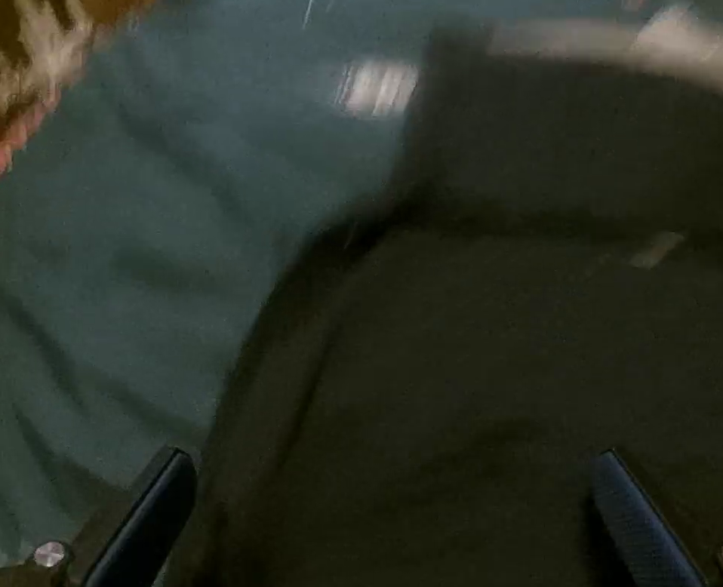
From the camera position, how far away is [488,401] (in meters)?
0.140

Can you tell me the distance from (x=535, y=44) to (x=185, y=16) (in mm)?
388

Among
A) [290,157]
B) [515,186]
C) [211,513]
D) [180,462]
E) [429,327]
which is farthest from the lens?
[290,157]

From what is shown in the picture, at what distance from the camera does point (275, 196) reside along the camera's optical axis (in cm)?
22.8

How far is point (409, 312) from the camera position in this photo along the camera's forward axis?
16.8 centimetres

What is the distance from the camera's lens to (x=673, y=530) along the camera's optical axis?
6.6 cm

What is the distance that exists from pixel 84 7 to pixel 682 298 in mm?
1633

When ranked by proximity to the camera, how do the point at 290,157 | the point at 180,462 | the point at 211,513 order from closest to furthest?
the point at 180,462
the point at 211,513
the point at 290,157

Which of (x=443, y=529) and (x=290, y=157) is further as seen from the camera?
(x=290, y=157)

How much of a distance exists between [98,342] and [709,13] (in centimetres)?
65.2

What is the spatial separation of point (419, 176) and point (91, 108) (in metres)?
0.329

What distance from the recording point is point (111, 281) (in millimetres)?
207

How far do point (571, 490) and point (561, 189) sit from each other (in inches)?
5.37

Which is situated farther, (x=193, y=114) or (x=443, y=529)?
(x=193, y=114)

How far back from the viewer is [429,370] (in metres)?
0.151

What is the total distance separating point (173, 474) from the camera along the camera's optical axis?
0.099 m

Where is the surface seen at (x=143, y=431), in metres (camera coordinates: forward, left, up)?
(0.155, 0.083, -0.050)

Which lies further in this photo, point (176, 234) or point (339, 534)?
point (176, 234)

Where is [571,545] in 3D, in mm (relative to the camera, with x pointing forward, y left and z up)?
(103, -56, -67)

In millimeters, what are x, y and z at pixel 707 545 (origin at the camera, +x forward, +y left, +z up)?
(59, -64, -46)

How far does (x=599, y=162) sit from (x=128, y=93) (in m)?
0.368

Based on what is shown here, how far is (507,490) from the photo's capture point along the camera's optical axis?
11.9 cm

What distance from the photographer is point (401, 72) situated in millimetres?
294
